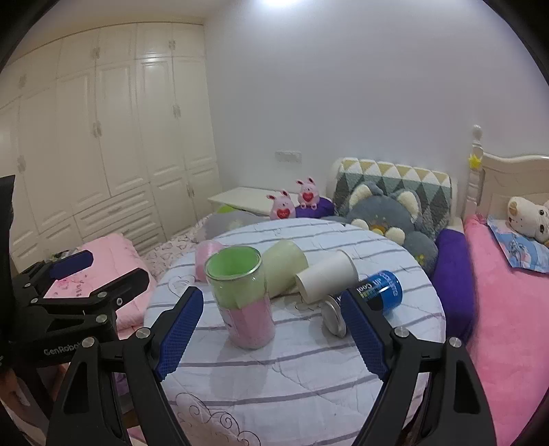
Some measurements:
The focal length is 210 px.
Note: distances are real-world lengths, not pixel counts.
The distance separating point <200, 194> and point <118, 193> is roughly 0.87 metres.
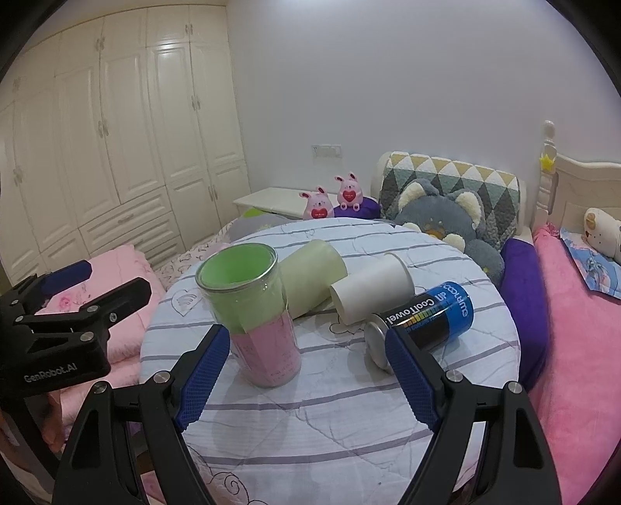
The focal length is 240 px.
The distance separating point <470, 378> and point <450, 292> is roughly 0.10 metres.
